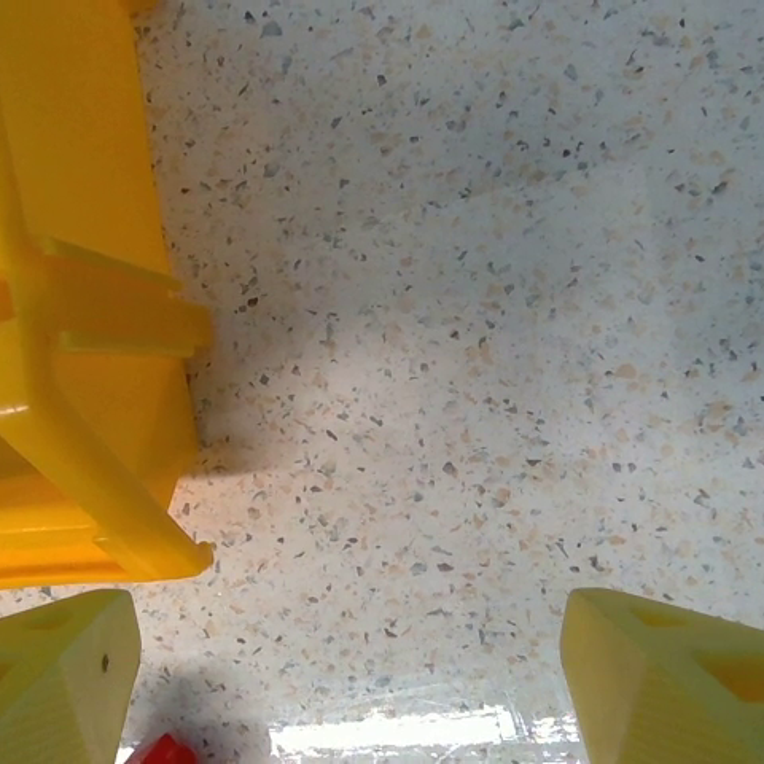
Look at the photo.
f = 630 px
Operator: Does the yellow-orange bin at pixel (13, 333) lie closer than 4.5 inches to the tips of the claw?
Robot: Yes.
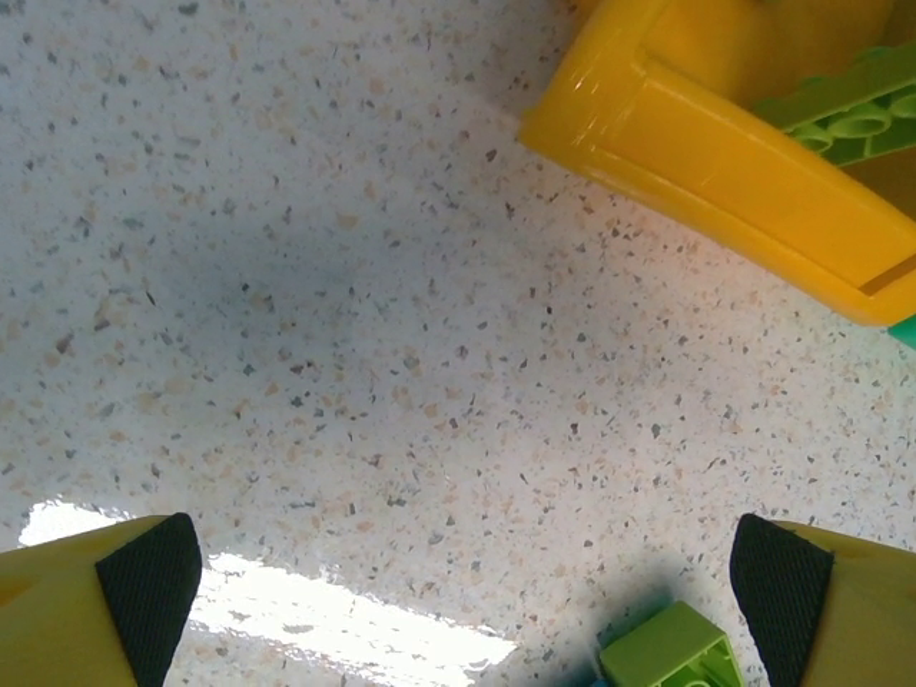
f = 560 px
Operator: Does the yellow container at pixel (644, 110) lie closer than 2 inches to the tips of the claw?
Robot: No.
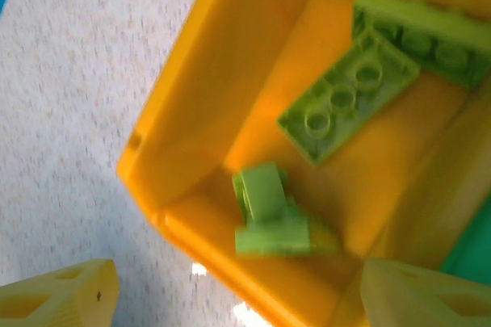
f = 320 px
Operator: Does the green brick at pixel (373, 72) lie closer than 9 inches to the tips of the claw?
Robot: Yes.
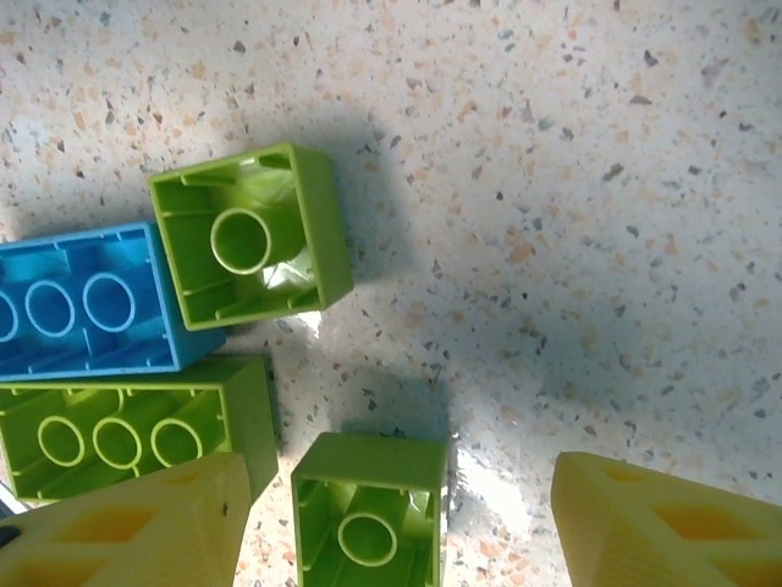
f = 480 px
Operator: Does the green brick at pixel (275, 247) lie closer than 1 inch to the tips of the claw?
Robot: No.
